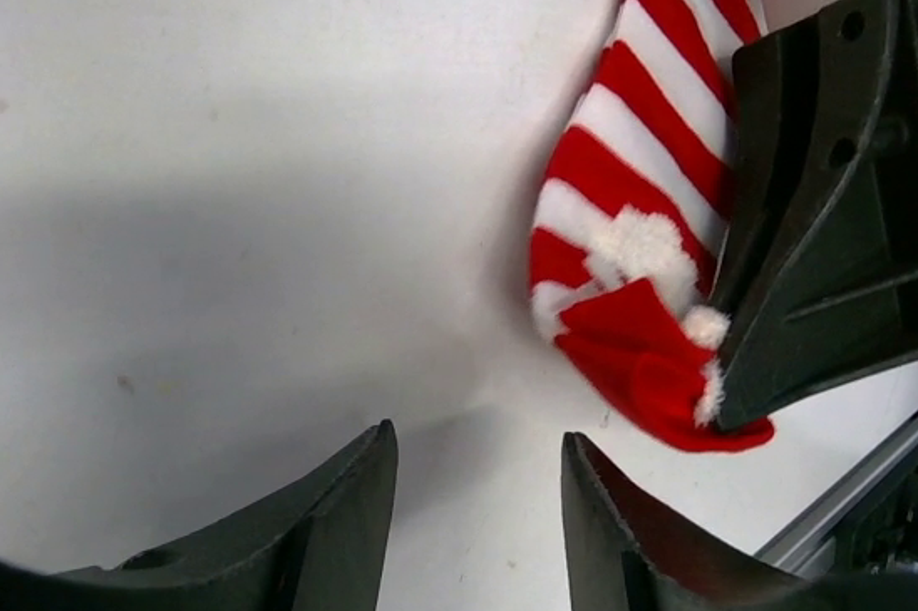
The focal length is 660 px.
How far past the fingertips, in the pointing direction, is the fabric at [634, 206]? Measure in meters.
Around 0.074 m forward.
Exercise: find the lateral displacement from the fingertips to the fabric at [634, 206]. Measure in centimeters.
Should be 4.2 cm right.
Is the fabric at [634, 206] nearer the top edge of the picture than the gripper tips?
Yes.
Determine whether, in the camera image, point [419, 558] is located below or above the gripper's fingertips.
In the camera image, point [419, 558] is below the gripper's fingertips.
